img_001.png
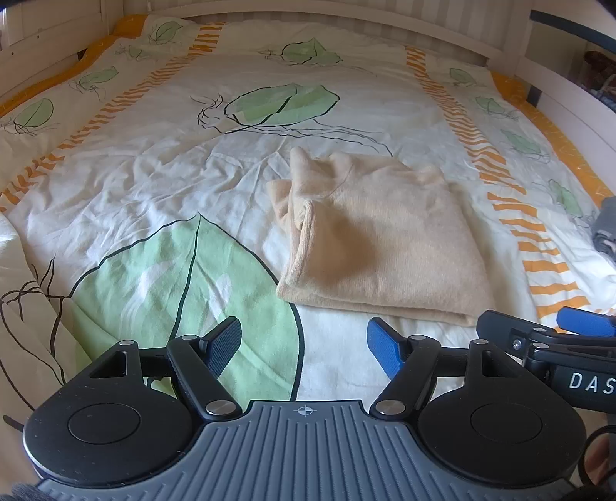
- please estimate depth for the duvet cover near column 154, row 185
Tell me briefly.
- About 31.9cm from the camera.
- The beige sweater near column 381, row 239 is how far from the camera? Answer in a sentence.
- It's about 22.8cm away.
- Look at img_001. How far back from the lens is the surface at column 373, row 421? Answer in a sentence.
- The depth is 5.6cm.
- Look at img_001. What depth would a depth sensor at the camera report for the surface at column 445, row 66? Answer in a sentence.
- It's 88.4cm away.
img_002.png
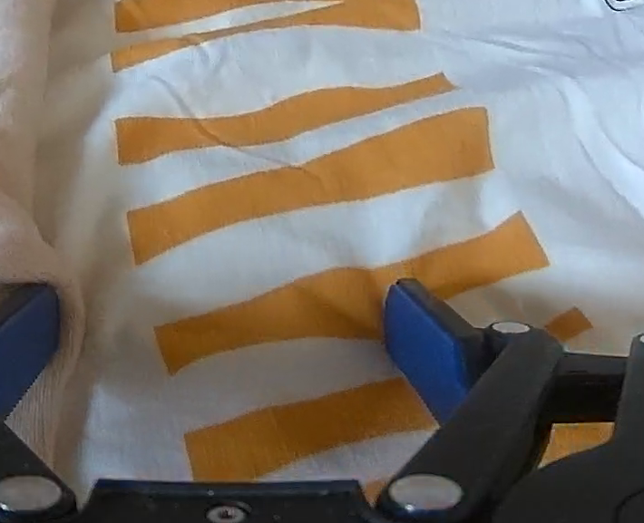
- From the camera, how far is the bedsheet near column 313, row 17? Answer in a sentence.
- That's 19.6cm.
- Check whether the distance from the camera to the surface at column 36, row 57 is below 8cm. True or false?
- false
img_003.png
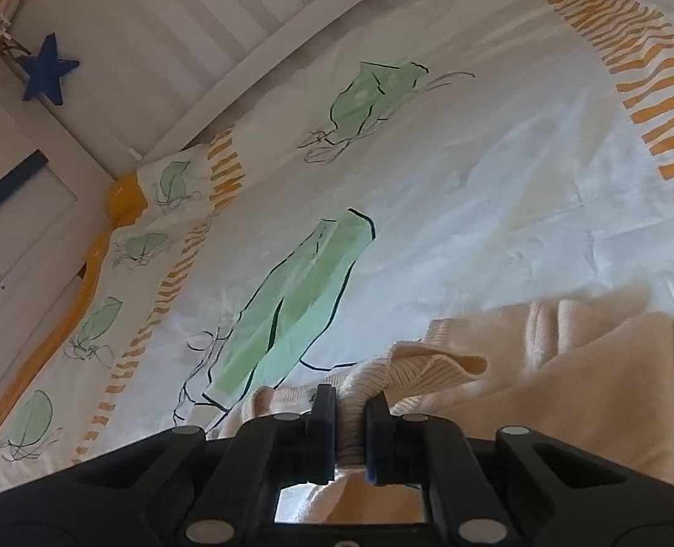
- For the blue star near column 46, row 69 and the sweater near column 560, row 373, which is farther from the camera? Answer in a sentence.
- The blue star is the more distant one.
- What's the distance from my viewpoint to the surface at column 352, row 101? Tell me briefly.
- Somewhere near 85.5cm.
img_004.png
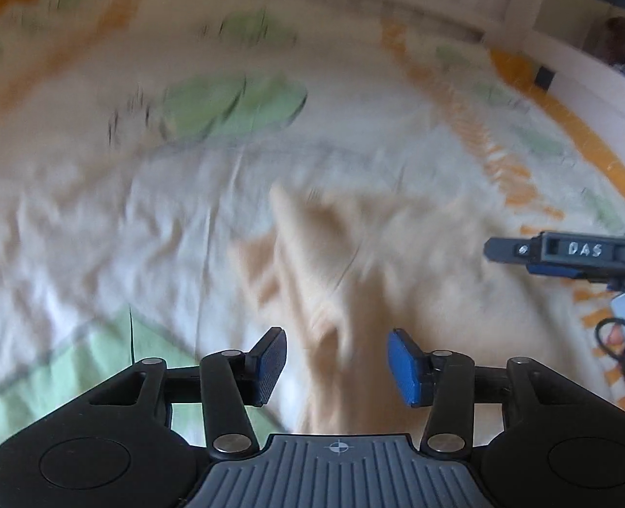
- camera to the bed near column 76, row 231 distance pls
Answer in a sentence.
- Its depth is about 25.1cm.
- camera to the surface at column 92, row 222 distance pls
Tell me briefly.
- About 26.2cm from the camera.
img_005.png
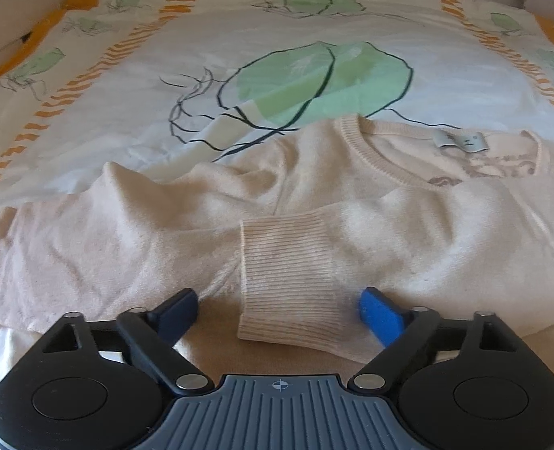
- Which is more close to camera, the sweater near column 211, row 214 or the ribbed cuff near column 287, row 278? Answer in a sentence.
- The ribbed cuff sits closer.
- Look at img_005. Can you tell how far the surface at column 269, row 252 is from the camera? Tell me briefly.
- Maybe 14.7cm.
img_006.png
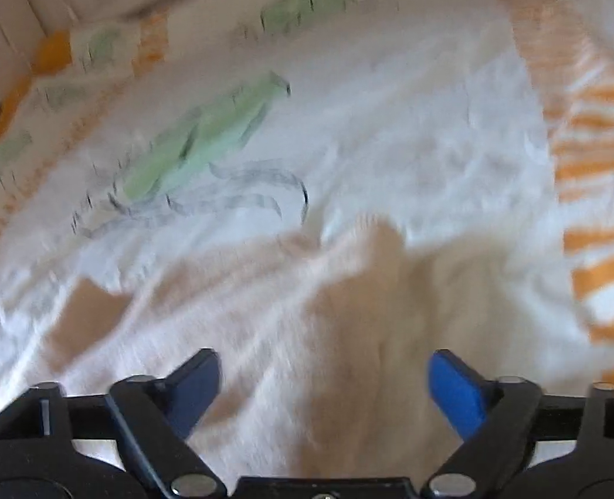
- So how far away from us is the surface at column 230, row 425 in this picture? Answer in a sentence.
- It's 14.0cm away.
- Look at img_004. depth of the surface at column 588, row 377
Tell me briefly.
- Looks like 21.6cm.
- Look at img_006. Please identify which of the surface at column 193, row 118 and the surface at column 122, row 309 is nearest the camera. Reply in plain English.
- The surface at column 122, row 309, by the look of it.
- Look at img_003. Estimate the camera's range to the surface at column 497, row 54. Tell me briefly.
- Somewhere near 56.1cm.
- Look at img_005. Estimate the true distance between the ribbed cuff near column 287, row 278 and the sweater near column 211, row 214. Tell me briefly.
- Looks like 6.1cm.
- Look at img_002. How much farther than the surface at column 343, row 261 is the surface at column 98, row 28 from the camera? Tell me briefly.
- Looks like 3.6cm.
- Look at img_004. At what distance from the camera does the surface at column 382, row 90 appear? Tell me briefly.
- Somewhere near 61.7cm.
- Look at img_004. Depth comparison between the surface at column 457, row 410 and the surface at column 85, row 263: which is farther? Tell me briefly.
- The surface at column 85, row 263, by depth.
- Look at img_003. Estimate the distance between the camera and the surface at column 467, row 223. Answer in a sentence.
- I'd estimate 33.7cm.
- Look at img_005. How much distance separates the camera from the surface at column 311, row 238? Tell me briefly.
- Roughly 15.0cm from the viewpoint.
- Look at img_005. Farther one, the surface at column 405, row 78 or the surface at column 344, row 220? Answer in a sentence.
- The farther one is the surface at column 405, row 78.
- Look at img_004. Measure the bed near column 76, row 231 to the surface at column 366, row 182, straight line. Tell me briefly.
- Somewhere around 28.0cm.
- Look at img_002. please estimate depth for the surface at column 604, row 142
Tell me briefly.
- About 17.6cm.
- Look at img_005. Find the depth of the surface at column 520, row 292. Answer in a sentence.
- The depth is 11.2cm.
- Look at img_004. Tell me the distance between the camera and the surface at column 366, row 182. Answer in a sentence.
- The depth is 36.4cm.
